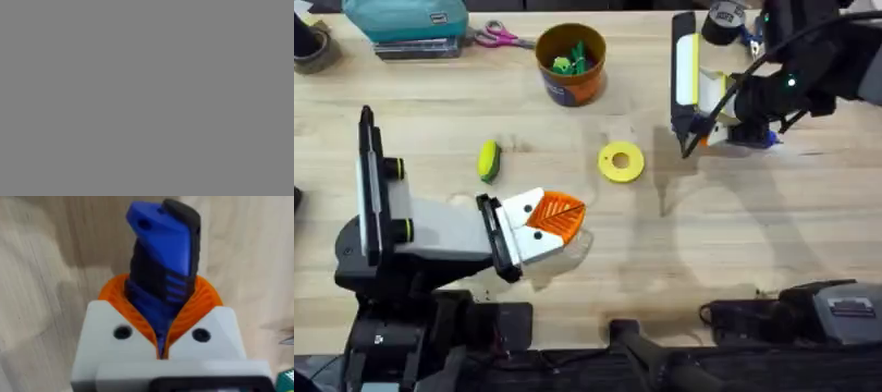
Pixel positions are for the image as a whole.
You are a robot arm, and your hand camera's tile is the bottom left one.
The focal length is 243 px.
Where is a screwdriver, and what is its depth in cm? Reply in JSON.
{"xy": [164, 252], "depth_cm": 15.3}
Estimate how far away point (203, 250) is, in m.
0.262
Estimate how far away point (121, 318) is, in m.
0.145
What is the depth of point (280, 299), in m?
0.334
